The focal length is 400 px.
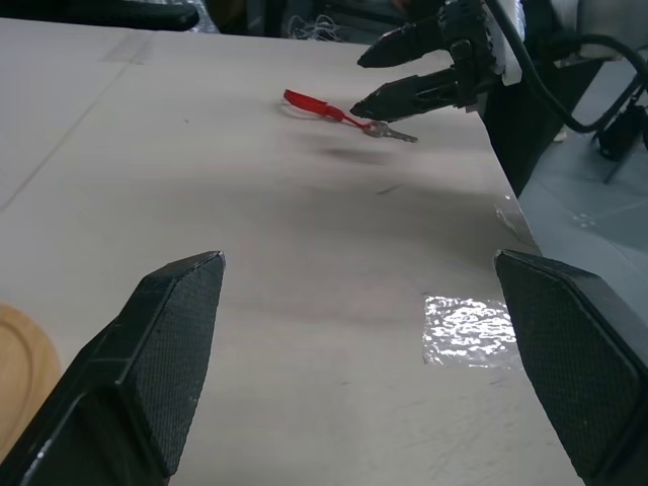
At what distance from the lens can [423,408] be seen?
0.200m

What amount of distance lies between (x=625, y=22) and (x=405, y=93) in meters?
0.139

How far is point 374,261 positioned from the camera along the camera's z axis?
26.6 centimetres

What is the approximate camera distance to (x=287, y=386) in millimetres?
205

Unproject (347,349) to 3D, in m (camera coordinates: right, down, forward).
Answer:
(0.013, 0.058, 0.221)

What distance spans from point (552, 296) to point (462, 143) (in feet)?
1.079

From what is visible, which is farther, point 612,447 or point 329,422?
point 329,422

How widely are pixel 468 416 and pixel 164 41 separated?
1.766 feet

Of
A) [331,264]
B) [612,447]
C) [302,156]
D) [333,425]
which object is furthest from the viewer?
[302,156]

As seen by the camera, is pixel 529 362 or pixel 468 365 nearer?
pixel 529 362

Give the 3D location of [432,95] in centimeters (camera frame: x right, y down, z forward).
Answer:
(7.7, -10.6, 28.3)

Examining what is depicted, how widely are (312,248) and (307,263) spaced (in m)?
0.014

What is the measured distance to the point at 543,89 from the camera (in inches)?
9.68

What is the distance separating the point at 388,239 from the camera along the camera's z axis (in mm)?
281

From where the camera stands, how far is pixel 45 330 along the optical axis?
0.218 metres

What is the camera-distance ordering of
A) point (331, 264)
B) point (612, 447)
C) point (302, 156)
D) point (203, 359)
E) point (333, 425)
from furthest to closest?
point (302, 156)
point (331, 264)
point (333, 425)
point (203, 359)
point (612, 447)

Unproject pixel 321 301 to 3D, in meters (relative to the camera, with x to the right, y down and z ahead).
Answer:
(-0.002, 0.034, 0.242)

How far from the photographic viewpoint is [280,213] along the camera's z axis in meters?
0.292

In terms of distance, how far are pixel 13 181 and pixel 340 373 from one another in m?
0.290

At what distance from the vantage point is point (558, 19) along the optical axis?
0.258 meters

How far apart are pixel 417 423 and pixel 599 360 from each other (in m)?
0.148

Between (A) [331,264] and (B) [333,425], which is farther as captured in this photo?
(A) [331,264]

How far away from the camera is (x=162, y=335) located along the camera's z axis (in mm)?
67
